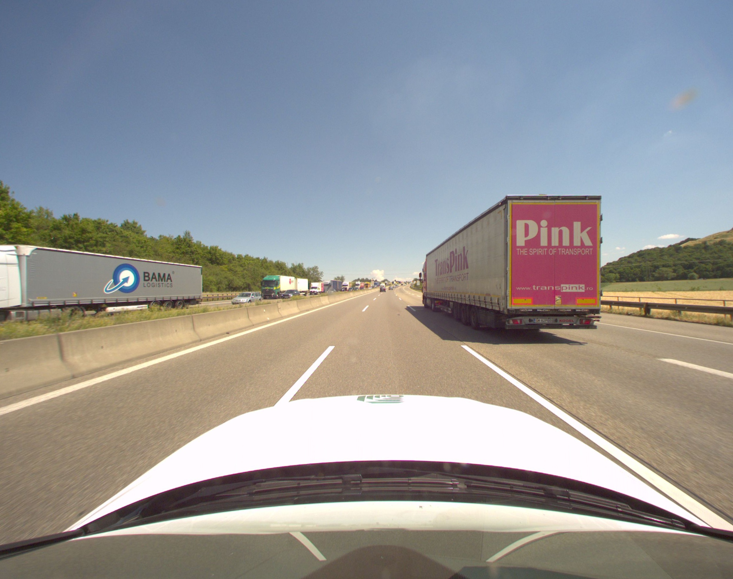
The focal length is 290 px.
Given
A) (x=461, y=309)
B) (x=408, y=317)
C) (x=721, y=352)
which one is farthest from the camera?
(x=408, y=317)

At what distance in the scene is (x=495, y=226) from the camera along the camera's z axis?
832 cm

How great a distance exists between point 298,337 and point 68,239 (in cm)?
4866

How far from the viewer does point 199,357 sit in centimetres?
668

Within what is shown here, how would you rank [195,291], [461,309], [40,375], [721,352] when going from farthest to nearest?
[195,291]
[461,309]
[721,352]
[40,375]

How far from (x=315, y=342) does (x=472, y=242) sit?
6.64m

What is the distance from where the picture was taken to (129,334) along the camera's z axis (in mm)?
6676

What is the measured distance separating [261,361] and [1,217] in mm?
48736

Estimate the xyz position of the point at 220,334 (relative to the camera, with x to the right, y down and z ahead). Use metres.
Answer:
(-4.89, 1.48, 9.85)

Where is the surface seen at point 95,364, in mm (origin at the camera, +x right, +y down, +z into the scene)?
(-5176, 1412, 5711)

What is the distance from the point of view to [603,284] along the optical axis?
6692mm

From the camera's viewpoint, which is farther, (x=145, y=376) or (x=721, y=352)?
(x=721, y=352)

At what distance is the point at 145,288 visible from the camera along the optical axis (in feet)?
72.9

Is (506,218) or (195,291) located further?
(195,291)

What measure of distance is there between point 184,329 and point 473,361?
784 cm

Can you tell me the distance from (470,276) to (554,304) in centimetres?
533

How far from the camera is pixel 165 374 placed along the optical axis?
5468mm

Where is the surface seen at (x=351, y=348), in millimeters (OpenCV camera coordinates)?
(-364, 1488, 7333)

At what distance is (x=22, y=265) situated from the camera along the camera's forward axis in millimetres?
14907

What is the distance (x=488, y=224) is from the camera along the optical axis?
29.2 ft

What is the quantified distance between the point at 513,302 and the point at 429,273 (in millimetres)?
12711

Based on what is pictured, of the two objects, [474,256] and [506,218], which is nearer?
[506,218]

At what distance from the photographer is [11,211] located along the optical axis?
3489 centimetres
